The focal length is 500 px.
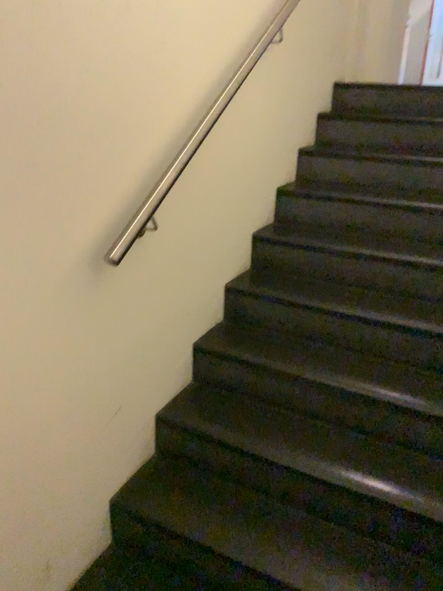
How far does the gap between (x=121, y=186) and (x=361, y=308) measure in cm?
107

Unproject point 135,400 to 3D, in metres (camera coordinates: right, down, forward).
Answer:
(-0.28, 0.35, 1.66)

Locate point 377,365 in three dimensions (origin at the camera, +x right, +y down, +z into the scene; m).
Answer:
(0.57, 0.25, 1.81)

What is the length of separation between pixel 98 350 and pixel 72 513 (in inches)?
19.5

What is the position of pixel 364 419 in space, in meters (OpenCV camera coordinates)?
(0.50, 0.43, 1.75)

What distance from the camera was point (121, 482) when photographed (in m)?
1.70

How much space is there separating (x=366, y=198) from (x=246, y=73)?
2.87 feet

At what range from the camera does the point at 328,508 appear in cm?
159

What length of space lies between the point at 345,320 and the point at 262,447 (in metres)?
0.62

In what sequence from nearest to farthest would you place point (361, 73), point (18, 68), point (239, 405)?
point (18, 68) < point (239, 405) < point (361, 73)

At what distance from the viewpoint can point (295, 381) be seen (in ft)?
6.10

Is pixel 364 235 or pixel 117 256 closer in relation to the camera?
pixel 117 256

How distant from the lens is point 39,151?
3.55 ft

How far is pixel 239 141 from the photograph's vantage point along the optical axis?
1942mm

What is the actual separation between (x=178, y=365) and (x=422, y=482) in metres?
0.91

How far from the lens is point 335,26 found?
108 inches

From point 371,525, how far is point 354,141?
1876 millimetres

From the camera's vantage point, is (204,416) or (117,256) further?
(204,416)

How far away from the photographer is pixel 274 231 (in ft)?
7.75

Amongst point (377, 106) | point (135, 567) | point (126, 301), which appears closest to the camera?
point (126, 301)

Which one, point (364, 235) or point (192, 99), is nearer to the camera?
point (192, 99)

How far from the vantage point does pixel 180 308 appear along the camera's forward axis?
181cm

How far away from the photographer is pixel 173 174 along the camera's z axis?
154 cm
